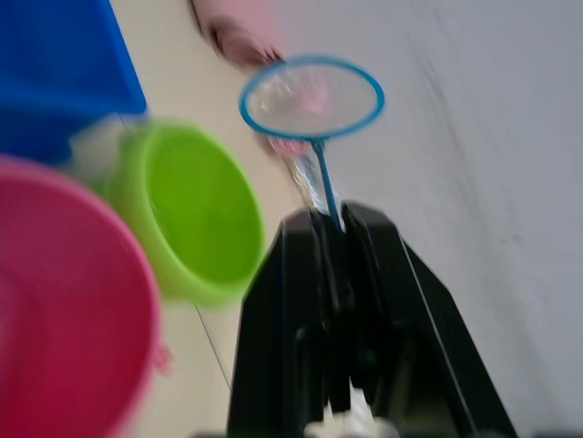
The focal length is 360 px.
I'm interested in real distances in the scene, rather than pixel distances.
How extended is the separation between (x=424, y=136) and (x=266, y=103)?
1.566 feet

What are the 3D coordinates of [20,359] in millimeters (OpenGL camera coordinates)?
(-130, -68, -168)

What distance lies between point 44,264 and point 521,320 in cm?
70.0

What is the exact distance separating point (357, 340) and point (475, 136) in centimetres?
58.0

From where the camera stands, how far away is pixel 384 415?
2.58 inches

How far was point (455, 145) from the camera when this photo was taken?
1.888 ft

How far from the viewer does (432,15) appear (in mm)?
537

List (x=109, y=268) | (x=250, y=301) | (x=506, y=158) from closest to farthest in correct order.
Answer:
(x=250, y=301), (x=109, y=268), (x=506, y=158)

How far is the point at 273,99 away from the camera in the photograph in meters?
0.179

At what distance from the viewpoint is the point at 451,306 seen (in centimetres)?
6.2

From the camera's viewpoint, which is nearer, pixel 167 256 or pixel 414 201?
pixel 167 256

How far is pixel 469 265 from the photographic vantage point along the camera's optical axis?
0.620 metres

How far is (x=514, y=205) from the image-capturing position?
56.2cm

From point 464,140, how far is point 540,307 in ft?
1.030

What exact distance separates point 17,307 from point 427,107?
1.906ft

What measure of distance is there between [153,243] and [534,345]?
2.269ft

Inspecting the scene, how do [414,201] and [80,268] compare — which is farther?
[414,201]

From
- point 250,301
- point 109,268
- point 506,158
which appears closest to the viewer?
point 250,301

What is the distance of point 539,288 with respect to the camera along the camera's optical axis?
58.8 cm

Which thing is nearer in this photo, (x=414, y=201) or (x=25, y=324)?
(x=25, y=324)

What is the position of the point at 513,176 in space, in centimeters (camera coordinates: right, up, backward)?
(34.2, 6.1, -54.6)

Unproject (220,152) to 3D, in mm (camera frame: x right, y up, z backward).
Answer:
(-49, 44, -249)

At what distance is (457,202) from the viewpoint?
0.599 m
